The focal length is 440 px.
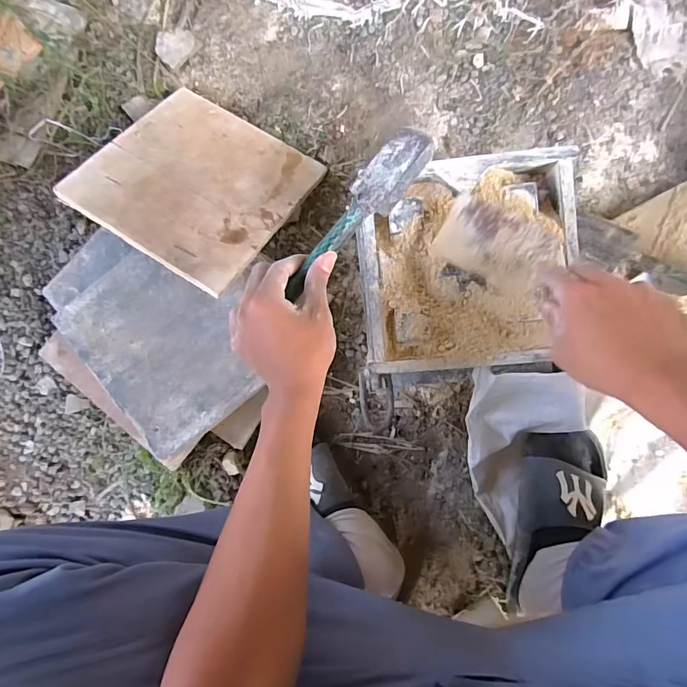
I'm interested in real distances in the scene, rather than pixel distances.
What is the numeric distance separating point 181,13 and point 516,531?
2.820 feet

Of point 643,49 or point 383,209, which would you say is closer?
point 383,209

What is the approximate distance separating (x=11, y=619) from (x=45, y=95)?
2.239 feet

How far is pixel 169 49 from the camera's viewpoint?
0.631 metres

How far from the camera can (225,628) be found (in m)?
0.286

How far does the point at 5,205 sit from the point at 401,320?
24.12 inches

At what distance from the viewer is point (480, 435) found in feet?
1.848

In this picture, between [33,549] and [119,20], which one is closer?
[33,549]

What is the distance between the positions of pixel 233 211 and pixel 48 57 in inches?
14.80

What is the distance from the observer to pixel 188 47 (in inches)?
25.00

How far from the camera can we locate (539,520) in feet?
1.775

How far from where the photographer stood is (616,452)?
1.985ft

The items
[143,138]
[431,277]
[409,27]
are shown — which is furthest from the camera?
[409,27]

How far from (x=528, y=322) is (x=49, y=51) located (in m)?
0.748

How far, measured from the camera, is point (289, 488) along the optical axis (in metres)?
0.341

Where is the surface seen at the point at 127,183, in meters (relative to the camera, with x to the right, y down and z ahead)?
(-0.270, -0.199, 0.545)

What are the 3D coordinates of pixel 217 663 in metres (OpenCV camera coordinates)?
(-0.082, 0.207, 0.276)

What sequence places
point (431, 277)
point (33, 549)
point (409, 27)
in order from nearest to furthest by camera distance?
point (33, 549)
point (431, 277)
point (409, 27)

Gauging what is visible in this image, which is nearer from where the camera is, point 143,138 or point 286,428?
point 286,428

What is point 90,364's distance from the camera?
22.08 inches

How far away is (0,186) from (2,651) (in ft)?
2.088

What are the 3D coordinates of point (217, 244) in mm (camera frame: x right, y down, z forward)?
(-154, -121, 537)

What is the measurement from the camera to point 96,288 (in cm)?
56.9
